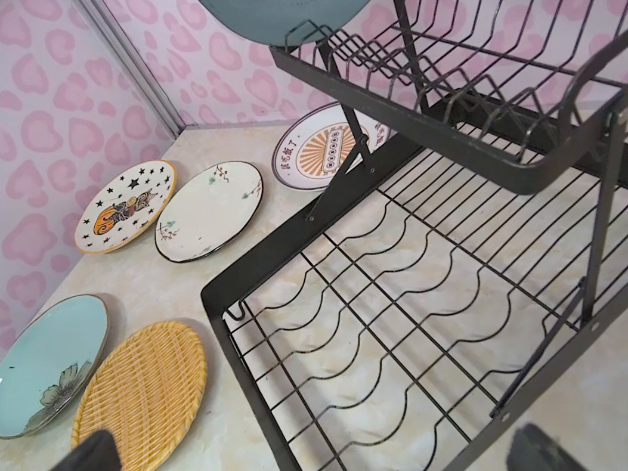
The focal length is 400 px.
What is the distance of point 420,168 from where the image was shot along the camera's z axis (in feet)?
1.703

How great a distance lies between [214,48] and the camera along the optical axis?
2.408 feet

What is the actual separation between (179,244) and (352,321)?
0.335 m

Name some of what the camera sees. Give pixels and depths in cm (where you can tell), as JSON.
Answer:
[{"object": "dish rack", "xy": [269, 421]}, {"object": "star plate", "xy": [123, 207], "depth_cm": 77.1}, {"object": "wide flat tray", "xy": [472, 296], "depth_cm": 39.1}, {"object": "raised slotted basket", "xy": [392, 108]}]

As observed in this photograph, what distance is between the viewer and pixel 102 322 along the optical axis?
1.882 feet

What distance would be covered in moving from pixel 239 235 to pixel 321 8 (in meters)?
0.345

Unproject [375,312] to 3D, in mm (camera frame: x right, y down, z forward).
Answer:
(63, 74, 419)

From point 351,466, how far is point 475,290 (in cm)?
19.0

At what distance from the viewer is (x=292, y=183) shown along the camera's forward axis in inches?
24.53

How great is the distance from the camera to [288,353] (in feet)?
1.399

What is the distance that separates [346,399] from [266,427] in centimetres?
7.7

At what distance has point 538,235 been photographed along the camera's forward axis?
0.406 m

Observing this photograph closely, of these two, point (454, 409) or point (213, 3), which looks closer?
point (213, 3)

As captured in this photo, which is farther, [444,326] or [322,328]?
[322,328]

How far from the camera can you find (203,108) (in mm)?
873

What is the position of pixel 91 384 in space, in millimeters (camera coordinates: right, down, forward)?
(-278, 174, 505)

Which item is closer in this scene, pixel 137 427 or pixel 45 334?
pixel 137 427

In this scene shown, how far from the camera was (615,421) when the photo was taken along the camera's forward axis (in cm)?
31.2
